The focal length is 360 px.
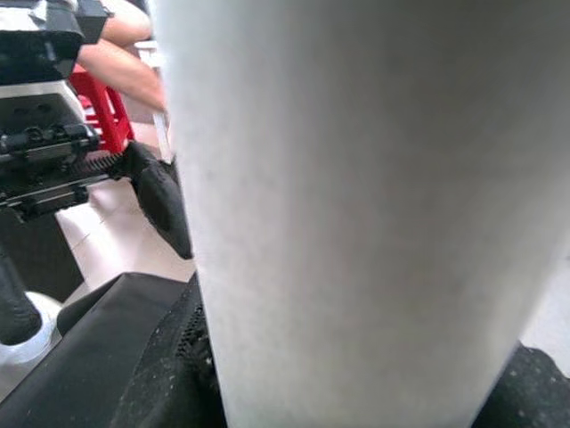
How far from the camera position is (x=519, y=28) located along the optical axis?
36 mm

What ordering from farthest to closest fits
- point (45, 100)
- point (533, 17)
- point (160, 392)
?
point (45, 100) > point (160, 392) > point (533, 17)

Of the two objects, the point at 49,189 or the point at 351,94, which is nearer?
the point at 351,94

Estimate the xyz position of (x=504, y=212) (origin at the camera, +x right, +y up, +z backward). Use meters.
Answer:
(0.026, 0.000, -0.044)

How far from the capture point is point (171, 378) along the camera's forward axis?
0.198 feet

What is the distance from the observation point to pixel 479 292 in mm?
50

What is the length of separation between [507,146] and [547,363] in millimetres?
48

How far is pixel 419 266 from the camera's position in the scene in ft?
0.153

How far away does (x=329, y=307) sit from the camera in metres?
0.051

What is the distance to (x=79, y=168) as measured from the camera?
6.97 inches

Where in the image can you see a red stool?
[107, 107]

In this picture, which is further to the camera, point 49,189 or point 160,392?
point 49,189

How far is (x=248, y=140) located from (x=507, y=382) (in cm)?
6.1

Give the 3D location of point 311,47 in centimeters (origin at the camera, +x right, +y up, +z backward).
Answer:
(0.2, 1.8, -3.9)

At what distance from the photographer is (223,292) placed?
5.7 centimetres

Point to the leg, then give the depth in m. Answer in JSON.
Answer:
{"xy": [356, 215], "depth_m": 0.044}

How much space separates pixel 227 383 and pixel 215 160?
3.8 cm

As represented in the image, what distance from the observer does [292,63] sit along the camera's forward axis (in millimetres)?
39
